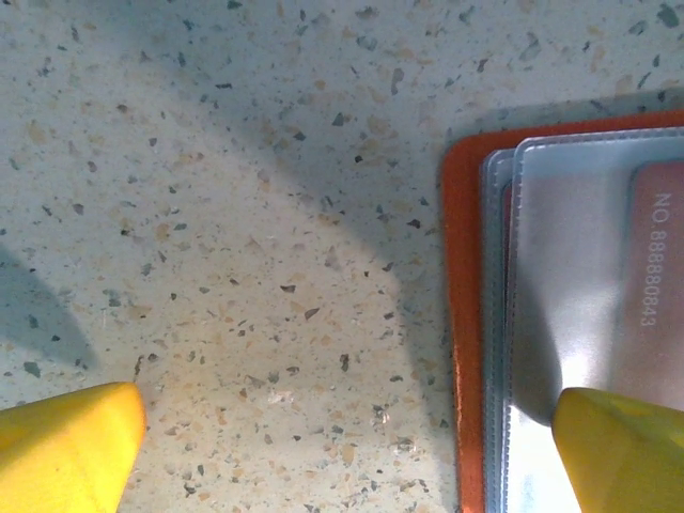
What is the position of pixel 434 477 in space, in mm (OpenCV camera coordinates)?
(23, 56, 104)

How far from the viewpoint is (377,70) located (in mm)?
83

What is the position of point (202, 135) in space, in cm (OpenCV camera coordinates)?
(-2.9, -2.5, 8.5)

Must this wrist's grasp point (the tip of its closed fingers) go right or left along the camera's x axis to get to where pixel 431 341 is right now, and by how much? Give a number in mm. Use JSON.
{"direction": "right", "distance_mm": 19}

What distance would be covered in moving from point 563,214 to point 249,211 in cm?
6.5

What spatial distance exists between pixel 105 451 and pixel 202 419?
0.075 ft

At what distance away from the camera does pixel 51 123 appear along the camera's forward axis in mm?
85

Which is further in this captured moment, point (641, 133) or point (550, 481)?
point (550, 481)

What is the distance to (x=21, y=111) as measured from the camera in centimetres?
8.4

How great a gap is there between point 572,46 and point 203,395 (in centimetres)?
11.0

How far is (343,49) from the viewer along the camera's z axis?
8.2 cm

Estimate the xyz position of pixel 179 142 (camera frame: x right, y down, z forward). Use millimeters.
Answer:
(-34, -23, 86)

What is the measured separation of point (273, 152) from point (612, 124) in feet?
0.229

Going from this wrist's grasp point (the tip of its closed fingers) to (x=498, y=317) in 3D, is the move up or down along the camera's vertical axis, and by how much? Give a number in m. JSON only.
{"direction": "up", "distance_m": 0.021}

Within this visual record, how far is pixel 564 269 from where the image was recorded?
8.6 centimetres

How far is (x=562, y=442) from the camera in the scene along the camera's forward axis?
91 mm

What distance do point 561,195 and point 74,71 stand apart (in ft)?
0.330

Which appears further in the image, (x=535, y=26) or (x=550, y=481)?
(x=550, y=481)

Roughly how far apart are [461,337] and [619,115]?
57 mm

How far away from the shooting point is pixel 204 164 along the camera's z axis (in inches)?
3.41

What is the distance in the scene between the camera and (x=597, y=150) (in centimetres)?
8.0

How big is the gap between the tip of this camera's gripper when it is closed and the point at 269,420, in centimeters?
2.1

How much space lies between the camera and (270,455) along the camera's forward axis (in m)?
0.102

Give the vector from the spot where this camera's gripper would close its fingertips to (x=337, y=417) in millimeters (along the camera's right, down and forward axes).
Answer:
(-2, 5, 7)
